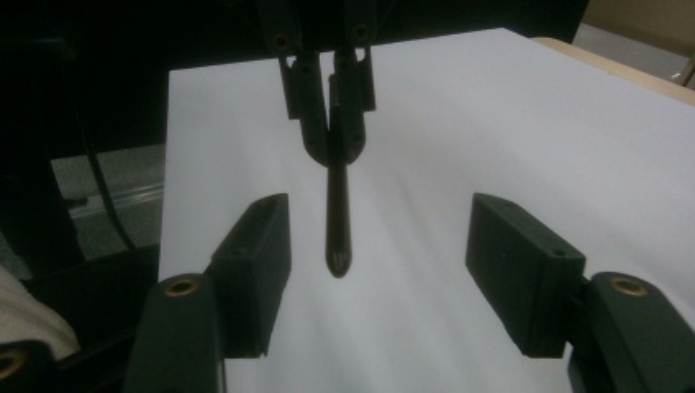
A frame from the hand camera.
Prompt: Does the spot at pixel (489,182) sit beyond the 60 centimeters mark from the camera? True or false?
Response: false

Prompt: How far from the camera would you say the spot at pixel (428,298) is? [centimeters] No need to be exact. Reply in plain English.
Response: The distance from the camera to the spot at pixel (428,298) is 19 centimeters.

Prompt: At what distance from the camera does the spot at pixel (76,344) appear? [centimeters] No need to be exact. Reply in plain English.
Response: The camera sees the spot at pixel (76,344) at a depth of 21 centimeters.

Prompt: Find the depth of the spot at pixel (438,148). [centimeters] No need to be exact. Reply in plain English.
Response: The distance from the camera to the spot at pixel (438,148) is 30 centimeters.

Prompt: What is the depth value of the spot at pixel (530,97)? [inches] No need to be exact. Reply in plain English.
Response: Looking through the camera, the spot at pixel (530,97) is about 15 inches away.

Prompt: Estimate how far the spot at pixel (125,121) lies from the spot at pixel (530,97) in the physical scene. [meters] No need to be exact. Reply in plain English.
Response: The Euclidean distance from the spot at pixel (530,97) to the spot at pixel (125,121) measures 1.12 meters.

